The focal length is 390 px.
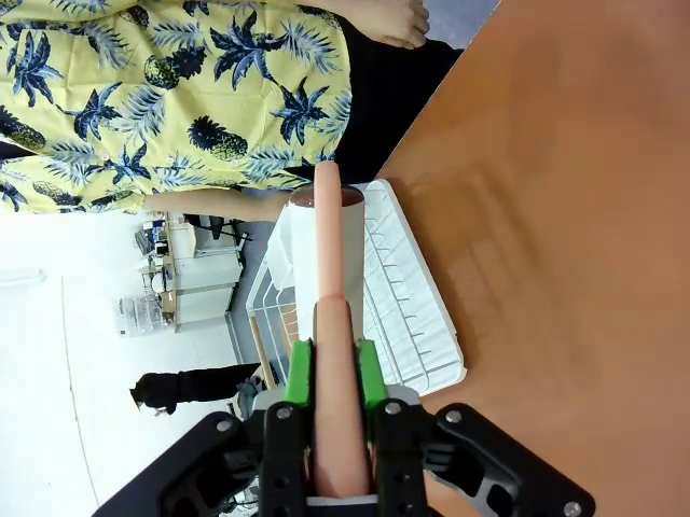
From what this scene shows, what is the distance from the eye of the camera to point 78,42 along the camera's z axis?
365mm

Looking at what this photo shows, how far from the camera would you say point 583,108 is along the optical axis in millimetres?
294

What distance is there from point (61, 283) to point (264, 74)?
5648 millimetres

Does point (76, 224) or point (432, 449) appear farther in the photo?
point (76, 224)

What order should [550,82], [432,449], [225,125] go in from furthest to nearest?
[225,125] → [550,82] → [432,449]

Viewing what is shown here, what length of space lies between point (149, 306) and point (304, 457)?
5.514m

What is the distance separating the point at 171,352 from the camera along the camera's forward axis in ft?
16.129

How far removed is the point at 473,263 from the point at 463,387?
0.167 metres

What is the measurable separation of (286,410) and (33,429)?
560.5cm

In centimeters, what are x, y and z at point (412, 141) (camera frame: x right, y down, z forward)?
(9.2, -17.3, 52.2)

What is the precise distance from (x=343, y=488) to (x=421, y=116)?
495 millimetres

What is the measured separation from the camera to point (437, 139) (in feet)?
1.568

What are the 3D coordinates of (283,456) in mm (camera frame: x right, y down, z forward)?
(-16, 47, 88)

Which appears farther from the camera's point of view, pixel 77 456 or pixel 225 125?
pixel 77 456

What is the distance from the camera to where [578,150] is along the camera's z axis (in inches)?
12.17

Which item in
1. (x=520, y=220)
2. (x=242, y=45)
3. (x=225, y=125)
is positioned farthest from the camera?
(x=225, y=125)

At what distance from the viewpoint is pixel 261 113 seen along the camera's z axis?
1.784 feet

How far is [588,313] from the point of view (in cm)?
32.0

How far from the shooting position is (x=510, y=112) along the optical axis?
1.215 feet

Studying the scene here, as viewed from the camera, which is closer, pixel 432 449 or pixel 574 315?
pixel 432 449

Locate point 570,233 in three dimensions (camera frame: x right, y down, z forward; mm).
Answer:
(214, -31, 330)

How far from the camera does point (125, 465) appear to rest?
12.928 feet

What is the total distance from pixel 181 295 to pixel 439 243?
15.187ft
